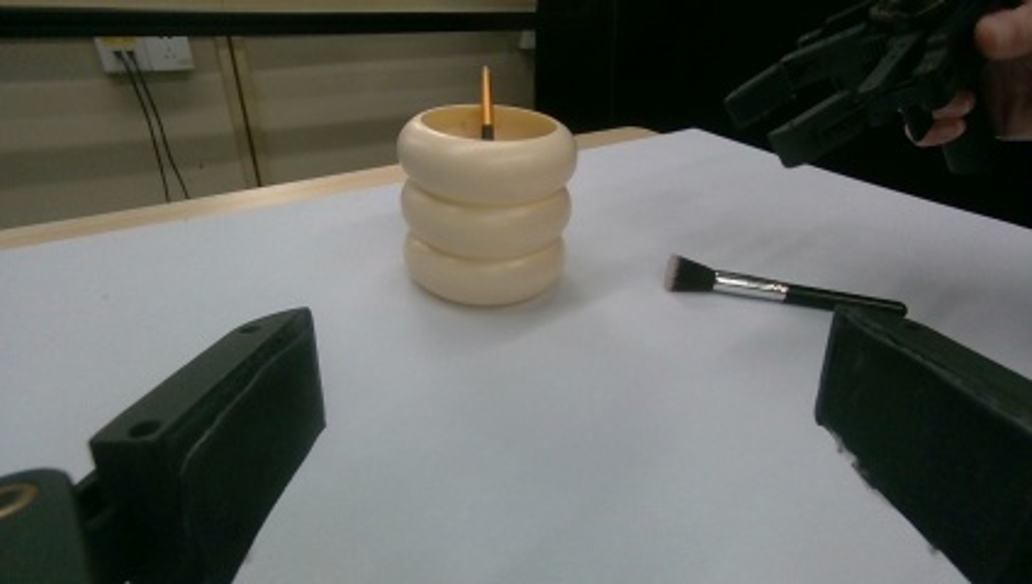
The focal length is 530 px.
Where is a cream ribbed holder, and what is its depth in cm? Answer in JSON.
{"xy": [485, 195], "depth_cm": 27.3}
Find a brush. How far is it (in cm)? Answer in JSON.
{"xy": [690, 276], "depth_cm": 34.0}
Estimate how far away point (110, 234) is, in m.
0.36
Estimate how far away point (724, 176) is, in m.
0.54
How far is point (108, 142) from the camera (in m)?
1.19
